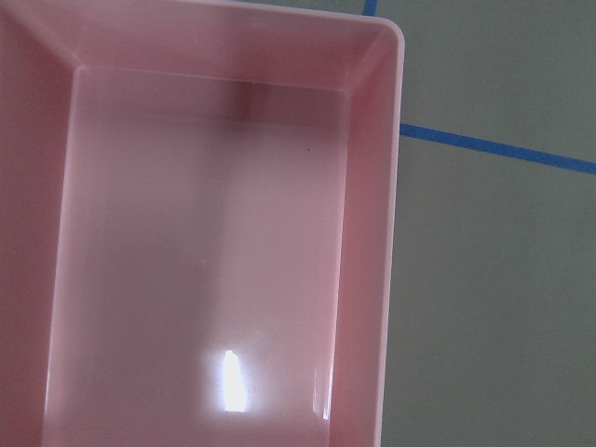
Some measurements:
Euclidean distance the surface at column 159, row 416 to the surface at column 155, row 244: 0.13 m
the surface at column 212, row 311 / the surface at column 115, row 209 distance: 0.11 m
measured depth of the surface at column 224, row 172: 0.34 m
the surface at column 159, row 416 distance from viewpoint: 0.33 m
